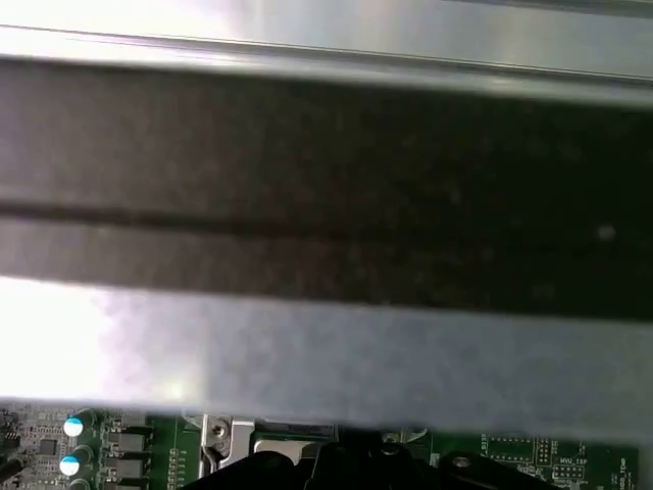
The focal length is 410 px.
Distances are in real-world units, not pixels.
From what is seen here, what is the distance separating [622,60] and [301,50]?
156 millimetres

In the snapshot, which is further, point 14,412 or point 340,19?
point 340,19

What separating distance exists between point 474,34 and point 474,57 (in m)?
0.01

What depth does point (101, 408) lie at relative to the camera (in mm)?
164

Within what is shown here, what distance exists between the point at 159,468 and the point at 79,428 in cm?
3.6

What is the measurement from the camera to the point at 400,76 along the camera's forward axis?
0.20 m

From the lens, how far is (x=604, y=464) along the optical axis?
0.558ft

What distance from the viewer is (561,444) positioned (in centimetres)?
17.0

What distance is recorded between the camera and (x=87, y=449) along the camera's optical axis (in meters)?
0.17

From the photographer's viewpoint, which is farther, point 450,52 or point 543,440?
point 450,52

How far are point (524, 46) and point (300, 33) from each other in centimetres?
10.9

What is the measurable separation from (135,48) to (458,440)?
0.781 ft

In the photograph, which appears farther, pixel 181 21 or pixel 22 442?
pixel 181 21

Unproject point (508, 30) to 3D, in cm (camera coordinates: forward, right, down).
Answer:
(19.5, 8.9, -10.7)

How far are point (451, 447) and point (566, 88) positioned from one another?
0.18 m

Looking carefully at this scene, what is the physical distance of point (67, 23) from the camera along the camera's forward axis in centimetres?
19.8

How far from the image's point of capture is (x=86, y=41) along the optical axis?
0.652 ft

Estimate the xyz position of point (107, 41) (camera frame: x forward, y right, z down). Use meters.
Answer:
(0.199, -0.108, -0.104)

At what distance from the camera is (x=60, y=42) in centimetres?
19.9

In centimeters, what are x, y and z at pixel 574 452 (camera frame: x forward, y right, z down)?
(17.0, 10.6, 8.6)

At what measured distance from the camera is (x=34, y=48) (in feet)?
0.65
